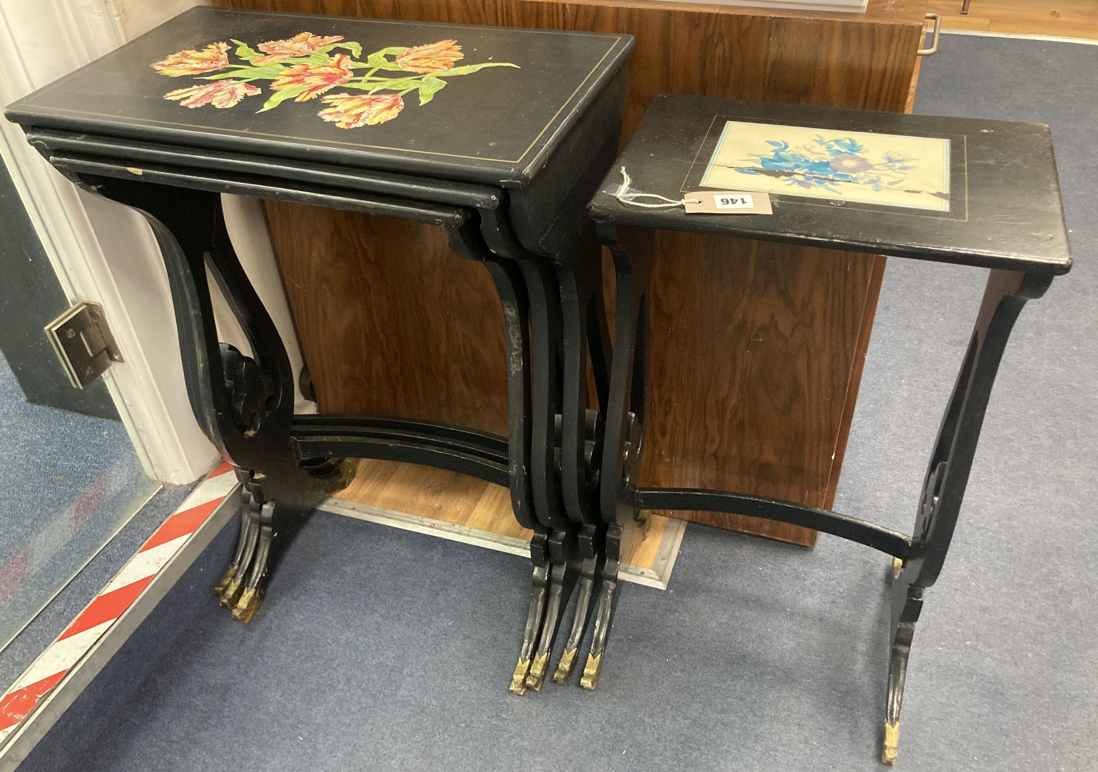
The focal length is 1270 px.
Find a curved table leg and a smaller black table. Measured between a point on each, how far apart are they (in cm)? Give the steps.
Curved table leg: pixel (951, 477), depth ≈ 115.2 cm
Smaller black table: pixel (835, 210), depth ≈ 99.2 cm
Gap across the image ≈ 26.2 cm
Depth gap = 115.2 - 99.2 = 16.0 cm
Distance = sqrt(gap across the image^2 + depth gap^2) = sqrt(26.2^2 + 16.0^2) = 30.7 cm
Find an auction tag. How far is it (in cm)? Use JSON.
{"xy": [726, 203], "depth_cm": 100.1}
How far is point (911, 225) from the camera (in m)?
0.97
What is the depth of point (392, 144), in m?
1.01
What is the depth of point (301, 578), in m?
1.49
